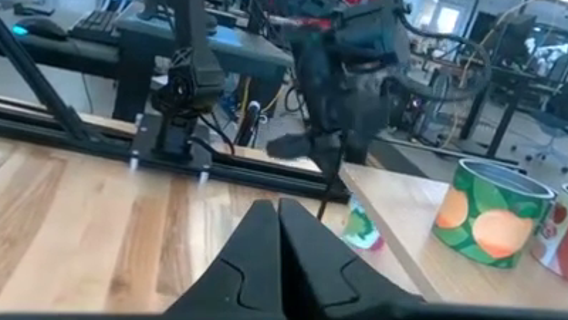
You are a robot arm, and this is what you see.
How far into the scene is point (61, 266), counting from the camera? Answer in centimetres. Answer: 42.4 cm
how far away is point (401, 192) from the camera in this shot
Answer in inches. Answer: 17.7 in
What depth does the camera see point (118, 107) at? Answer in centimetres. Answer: 113.7 cm
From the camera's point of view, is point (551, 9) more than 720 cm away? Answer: no
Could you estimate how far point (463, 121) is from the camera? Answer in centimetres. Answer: 462.2 cm
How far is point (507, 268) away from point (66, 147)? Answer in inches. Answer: 23.1 in
